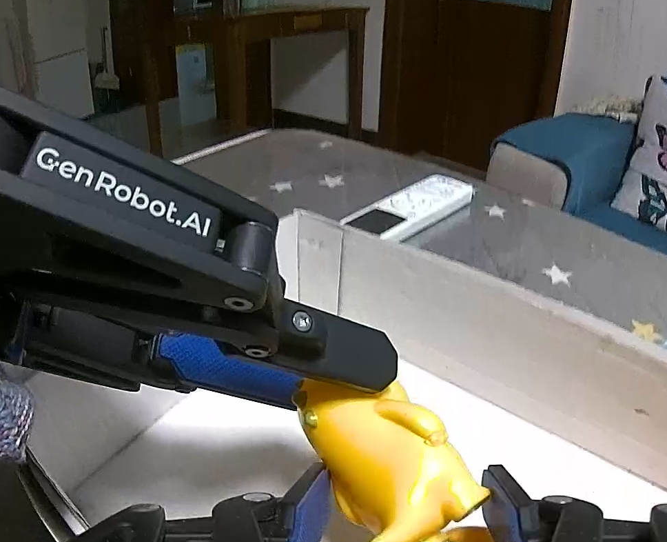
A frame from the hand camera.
Tell me the distance between the camera and pixel column 197, row 310. Use a full sentence.

From the lens, pixel column 197, row 310 is about 10.7 centimetres away.

Estimate the real-world distance between pixel column 229, row 304 and pixel column 407, row 465. Use a full sentence.

The real-world distance between pixel column 229, row 304 and pixel column 407, row 465 is approximately 5.9 centimetres.

Would you say pixel column 23, row 45 lies more than 170 centimetres from where the camera is? True or false?

true

Along the viewing direction, how far away is pixel column 108, row 107? Use a full sentence.

Looking through the camera, pixel column 108, row 107 is about 384.6 centimetres away.

From pixel column 23, row 45, how far is pixel column 437, row 509? Use a full sentence.

The 3D distance between pixel column 23, row 45 and pixel column 437, row 509 comes to 441.1 centimetres.

Estimate depth: pixel column 122, row 303. Use a full sentence.

Pixel column 122, row 303 sits 10.0 centimetres from the camera.

Now determine: pixel column 407, row 465 or pixel column 229, row 304, which is farther from the camera? Use a full sentence.

Comparing how far pixel column 407, row 465 and pixel column 229, row 304 are from the camera, the farther is pixel column 407, row 465.

